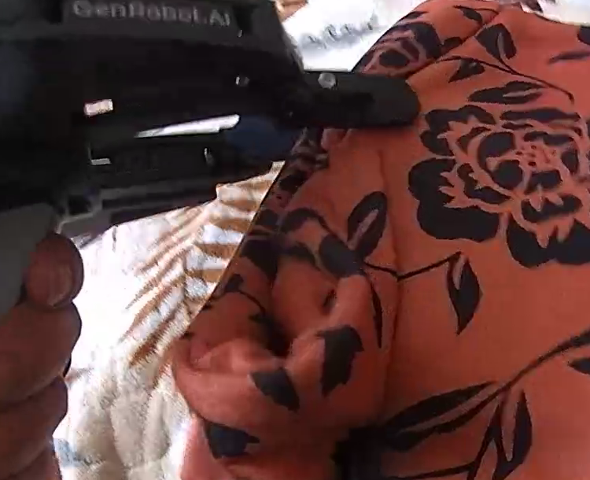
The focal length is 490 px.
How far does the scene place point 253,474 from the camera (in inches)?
3.68

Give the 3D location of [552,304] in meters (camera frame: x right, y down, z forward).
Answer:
(0.069, 0.015, 0.116)

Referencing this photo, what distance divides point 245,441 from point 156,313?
5.58 inches

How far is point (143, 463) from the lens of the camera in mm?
178

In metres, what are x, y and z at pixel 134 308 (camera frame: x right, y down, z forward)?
(-0.082, 0.034, 0.237)

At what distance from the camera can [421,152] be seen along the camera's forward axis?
5.93 inches

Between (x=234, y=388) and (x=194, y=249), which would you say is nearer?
(x=234, y=388)

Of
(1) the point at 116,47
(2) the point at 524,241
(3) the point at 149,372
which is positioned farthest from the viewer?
(3) the point at 149,372

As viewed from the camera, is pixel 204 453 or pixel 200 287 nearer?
pixel 204 453

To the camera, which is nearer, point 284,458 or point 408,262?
point 284,458

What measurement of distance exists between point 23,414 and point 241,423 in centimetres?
5.3

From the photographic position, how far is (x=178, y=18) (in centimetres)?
8.8

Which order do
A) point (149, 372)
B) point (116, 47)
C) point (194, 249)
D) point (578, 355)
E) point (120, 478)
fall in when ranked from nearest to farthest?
point (116, 47)
point (578, 355)
point (120, 478)
point (149, 372)
point (194, 249)

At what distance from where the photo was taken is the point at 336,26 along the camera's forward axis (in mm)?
392

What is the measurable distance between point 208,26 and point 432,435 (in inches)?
4.25

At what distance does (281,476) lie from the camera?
9.3 centimetres

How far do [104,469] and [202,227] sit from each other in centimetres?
13.4

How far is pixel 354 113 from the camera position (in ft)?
0.472

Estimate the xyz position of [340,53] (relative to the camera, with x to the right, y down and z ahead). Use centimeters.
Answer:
(3.3, -14.4, 35.2)

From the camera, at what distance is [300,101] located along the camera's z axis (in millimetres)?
128

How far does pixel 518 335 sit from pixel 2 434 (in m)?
0.128

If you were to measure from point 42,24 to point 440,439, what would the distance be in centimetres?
12.5

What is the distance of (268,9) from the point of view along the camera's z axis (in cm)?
10.0
